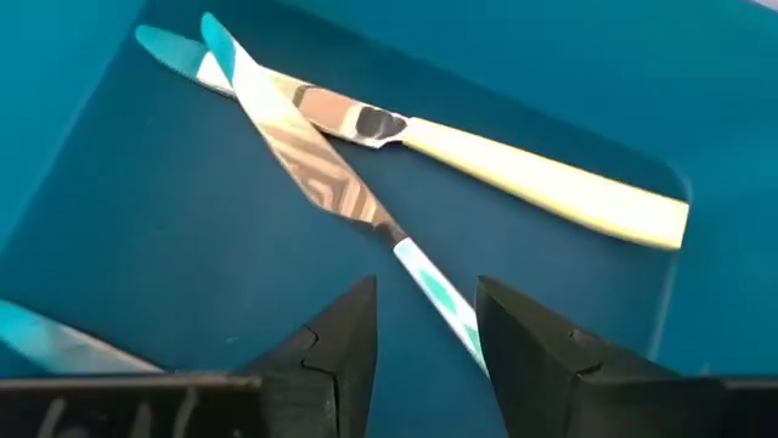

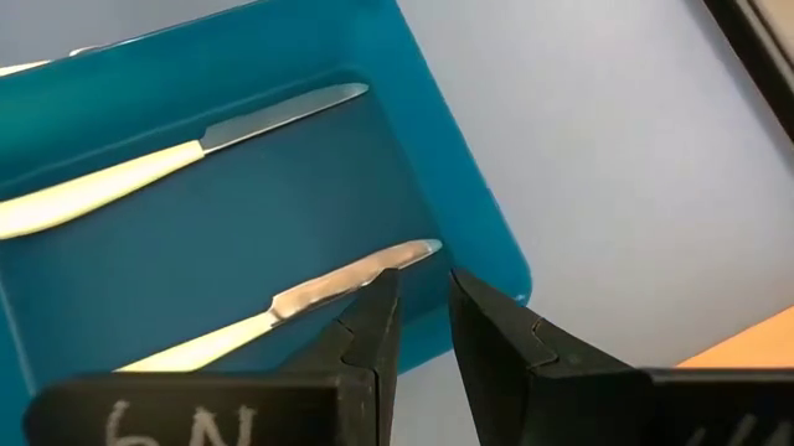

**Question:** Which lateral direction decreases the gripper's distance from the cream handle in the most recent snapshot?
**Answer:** left

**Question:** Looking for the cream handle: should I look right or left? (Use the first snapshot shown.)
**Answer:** right

